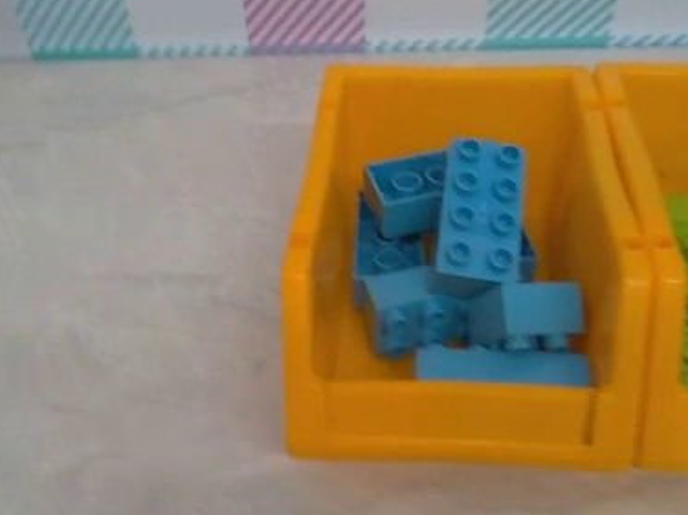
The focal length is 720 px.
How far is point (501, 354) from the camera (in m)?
0.268
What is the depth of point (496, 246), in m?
0.273
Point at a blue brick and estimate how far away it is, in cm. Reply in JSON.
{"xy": [477, 248], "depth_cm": 27.8}
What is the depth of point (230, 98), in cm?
47.2
